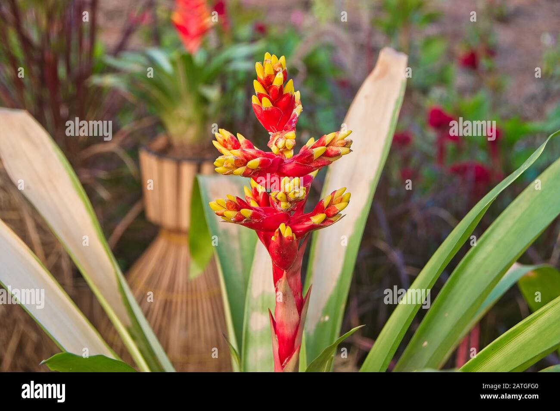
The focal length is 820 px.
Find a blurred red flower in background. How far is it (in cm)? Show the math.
Position in the image: (472, 177)
Opposite edges: (458, 162), (485, 192)
Size in pixels = √((485 - 458)² + (192 - 162)²) = 40 px
Physical size ≈ 6.5 cm
Depth = focal length × physical size / size in pixels = 820 × 6.5 / 40 = 133.2 cm
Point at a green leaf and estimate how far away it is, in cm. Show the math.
Position in the image: (363, 187)
Opposite edges: (304, 366), (392, 50)
Size in pixels = √((392 - 304)² + (366 - 50)²) = 328 px
Physical size ≈ 37.0 cm
Depth = focal length × physical size / size in pixels = 820 × 37.0 / 328 = 92.5 cm
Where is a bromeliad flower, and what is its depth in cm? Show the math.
Position in the image: (281, 196)
Opposite edges: (272, 55), (290, 369)
Size in pixels = √((290 - 272)² + (369 - 55)²) = 315 px
Physical size ≈ 29.2 cm
Depth = focal length × physical size / size in pixels = 820 × 29.2 / 315 = 76.0 cm
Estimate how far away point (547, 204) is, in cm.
85.4
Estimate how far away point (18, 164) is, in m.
0.918
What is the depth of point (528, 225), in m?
0.858
